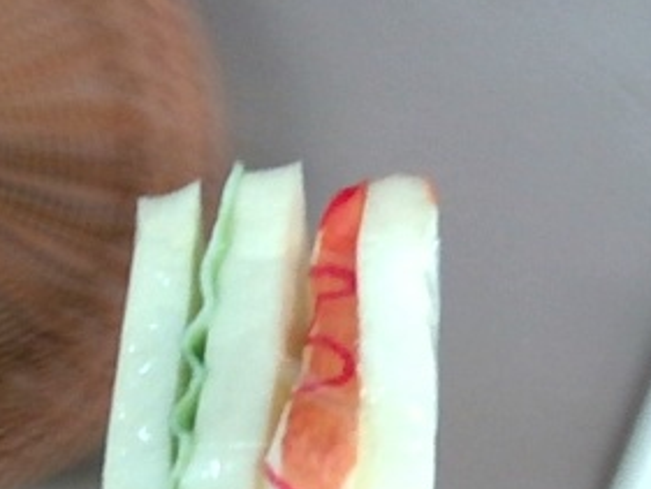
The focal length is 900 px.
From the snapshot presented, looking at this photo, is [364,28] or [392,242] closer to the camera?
[392,242]

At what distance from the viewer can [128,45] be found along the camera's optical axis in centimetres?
36.9

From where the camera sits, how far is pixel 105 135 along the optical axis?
0.39m

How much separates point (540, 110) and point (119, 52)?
17.9 centimetres

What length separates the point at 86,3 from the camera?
37.1 centimetres

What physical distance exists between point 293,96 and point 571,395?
189mm

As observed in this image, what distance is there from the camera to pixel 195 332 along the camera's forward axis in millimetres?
117

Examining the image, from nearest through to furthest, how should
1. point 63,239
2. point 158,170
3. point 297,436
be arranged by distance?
1. point 297,436
2. point 158,170
3. point 63,239

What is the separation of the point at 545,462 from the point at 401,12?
0.720 feet

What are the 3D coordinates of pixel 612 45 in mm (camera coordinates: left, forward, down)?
(-125, 389, -86)

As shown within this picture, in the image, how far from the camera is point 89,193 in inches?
15.52

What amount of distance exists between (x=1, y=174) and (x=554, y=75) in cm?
24.1

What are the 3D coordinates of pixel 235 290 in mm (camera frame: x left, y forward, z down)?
(12, 119, 6)

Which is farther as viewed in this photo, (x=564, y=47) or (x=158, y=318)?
(x=564, y=47)

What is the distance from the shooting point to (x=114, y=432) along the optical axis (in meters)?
0.11

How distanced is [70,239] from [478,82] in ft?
0.62

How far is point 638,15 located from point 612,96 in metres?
0.04

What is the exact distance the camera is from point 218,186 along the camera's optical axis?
404 millimetres

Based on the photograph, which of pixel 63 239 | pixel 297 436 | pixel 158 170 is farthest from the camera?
pixel 63 239

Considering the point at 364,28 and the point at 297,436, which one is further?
the point at 364,28

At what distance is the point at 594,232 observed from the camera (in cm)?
40.3

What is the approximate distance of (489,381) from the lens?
418 mm

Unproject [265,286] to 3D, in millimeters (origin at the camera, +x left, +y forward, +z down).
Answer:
(8, 119, 6)
